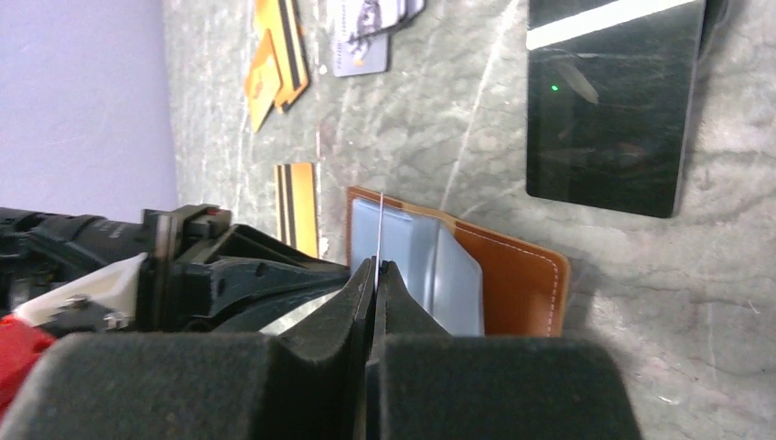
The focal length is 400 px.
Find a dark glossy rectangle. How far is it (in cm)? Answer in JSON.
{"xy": [612, 55], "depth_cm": 12.8}
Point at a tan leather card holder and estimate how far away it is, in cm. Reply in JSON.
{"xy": [523, 269], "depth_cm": 16.2}
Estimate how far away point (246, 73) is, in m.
0.384
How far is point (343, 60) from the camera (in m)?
0.250
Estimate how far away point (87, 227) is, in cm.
18.2
